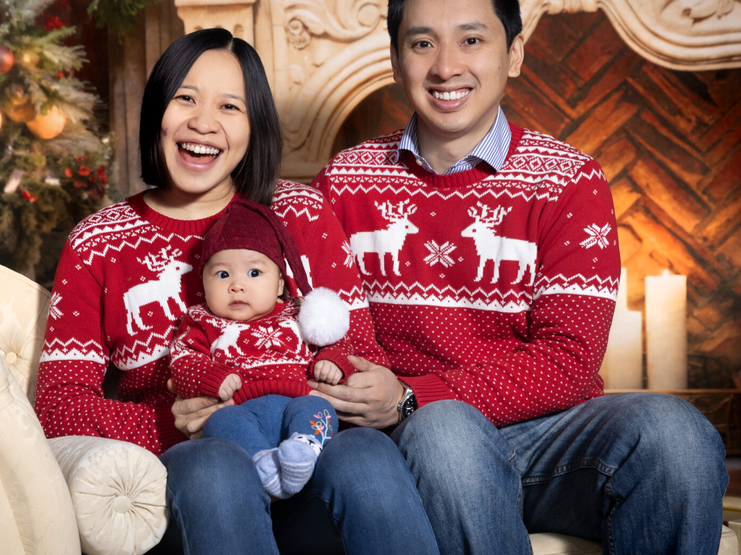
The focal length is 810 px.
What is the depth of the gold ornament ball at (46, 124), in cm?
314.3
